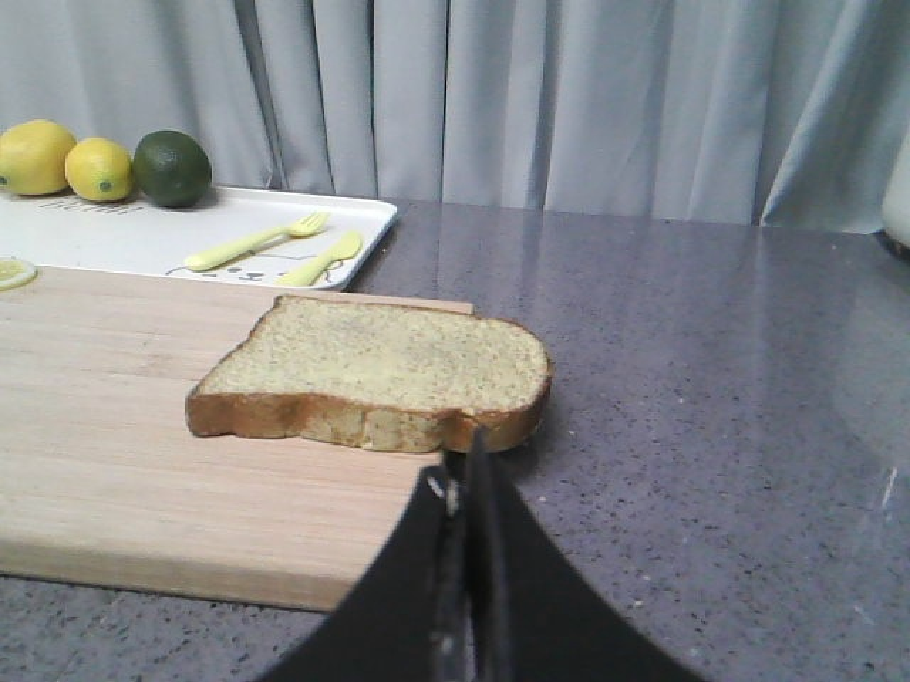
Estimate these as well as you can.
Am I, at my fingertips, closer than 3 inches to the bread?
No.
